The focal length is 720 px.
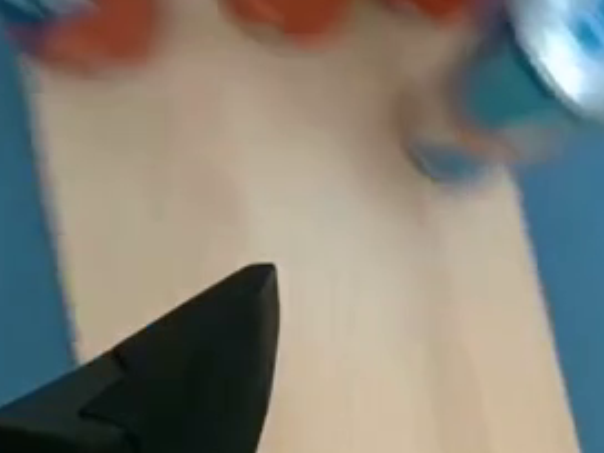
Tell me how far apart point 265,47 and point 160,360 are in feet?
0.849

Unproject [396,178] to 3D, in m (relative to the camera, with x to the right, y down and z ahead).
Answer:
(0.043, -0.021, 0.320)

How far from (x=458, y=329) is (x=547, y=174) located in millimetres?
114

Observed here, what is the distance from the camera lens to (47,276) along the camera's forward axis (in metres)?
0.342

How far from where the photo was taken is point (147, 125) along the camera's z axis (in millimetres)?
311

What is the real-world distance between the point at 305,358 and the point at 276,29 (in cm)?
13.7

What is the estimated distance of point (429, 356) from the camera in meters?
0.312

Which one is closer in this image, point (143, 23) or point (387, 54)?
point (143, 23)

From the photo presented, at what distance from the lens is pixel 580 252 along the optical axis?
1.218 ft

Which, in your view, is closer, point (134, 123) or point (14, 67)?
point (134, 123)

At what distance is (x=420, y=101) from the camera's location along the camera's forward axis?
12.09 inches

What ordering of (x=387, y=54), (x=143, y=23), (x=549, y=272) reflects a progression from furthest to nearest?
(x=549, y=272) > (x=387, y=54) > (x=143, y=23)

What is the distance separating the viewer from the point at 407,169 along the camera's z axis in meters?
0.321

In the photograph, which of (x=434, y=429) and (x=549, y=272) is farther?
(x=549, y=272)

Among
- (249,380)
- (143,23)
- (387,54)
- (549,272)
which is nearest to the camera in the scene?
(249,380)

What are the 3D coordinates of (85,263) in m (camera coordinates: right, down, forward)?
(-0.082, 0.014, 0.302)

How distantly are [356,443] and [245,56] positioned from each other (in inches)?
6.71

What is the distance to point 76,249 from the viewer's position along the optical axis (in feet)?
0.993

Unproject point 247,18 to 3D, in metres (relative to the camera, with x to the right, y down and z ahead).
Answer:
(-0.022, -0.086, 0.302)

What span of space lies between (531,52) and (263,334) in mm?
137

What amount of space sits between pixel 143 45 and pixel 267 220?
0.282ft

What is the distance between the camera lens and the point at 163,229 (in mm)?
307

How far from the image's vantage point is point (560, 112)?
20.5cm
